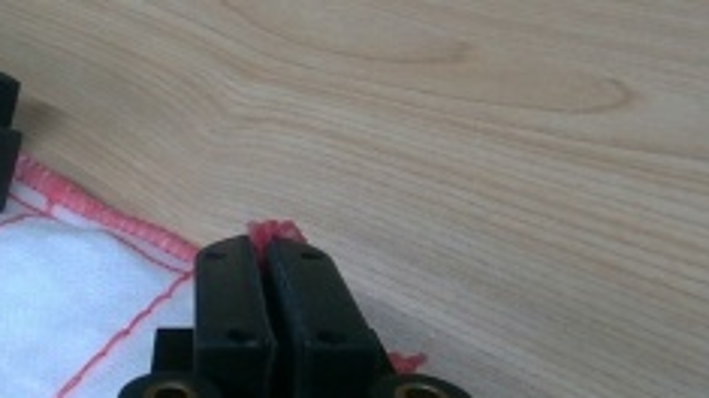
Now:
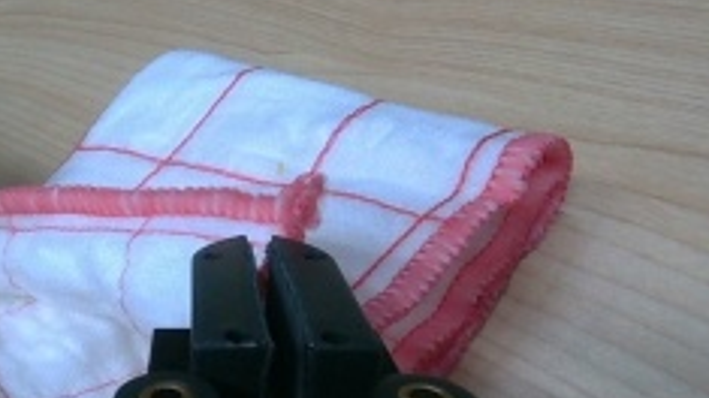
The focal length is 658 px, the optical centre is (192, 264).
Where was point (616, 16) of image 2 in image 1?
[452, 231]
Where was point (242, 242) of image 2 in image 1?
on the gripper
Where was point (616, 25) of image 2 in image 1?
[452, 245]
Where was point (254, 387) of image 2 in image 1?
on the gripper
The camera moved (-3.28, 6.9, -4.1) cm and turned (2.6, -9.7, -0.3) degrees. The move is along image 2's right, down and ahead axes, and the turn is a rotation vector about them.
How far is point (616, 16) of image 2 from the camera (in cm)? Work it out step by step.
In image 1: (452, 231)
Lens distortion: small
Corrected for the turn = (452, 231) rotated by (-2.6, 9.7, 0.3) degrees = (591, 261)
Shift in y = 261 - 16 = 245 px
Pixels from centre = 261 - 264 = -3 px
Depth = (focal length * move down - pixels from centre * move ahead) / shift = (658 * 6.9 - (-3) * (-4.1)) / 245 = (4540.2 - 12.3) / 245 = 4527.9 / 245 = 18.5 cm
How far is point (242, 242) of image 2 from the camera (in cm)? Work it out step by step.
In image 1: it moves with the camera, so can't triangulate
Depth ≈ 10.8 cm
